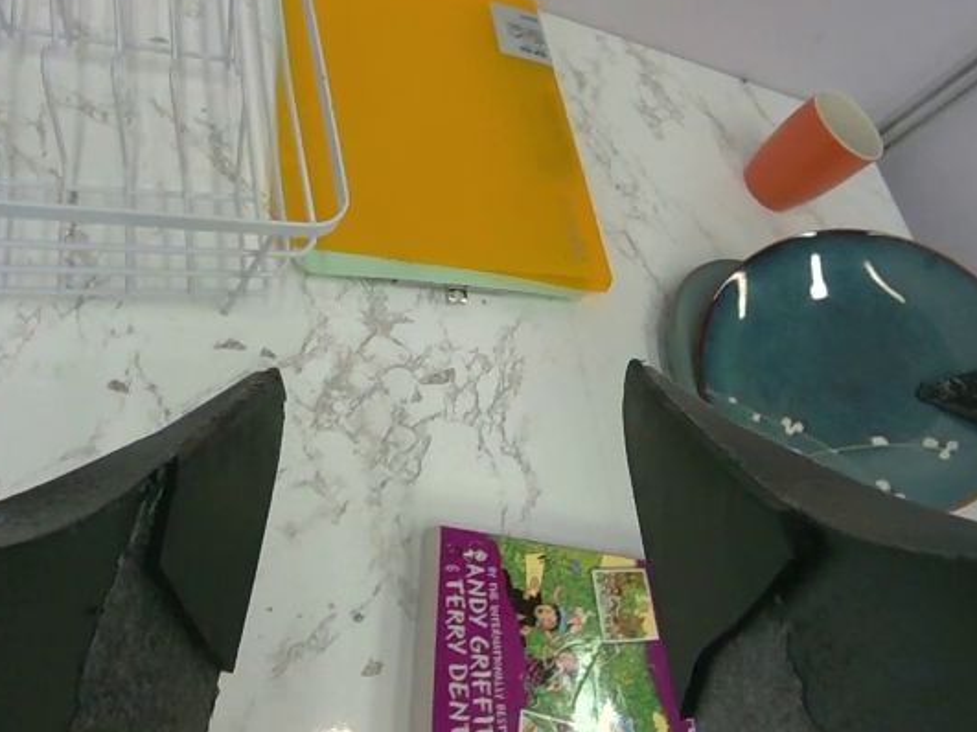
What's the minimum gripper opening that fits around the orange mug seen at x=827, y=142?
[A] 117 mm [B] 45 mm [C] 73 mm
C
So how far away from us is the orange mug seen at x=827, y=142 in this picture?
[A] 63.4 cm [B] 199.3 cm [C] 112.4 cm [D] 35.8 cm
A
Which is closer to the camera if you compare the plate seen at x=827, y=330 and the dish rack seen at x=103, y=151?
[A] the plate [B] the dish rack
B
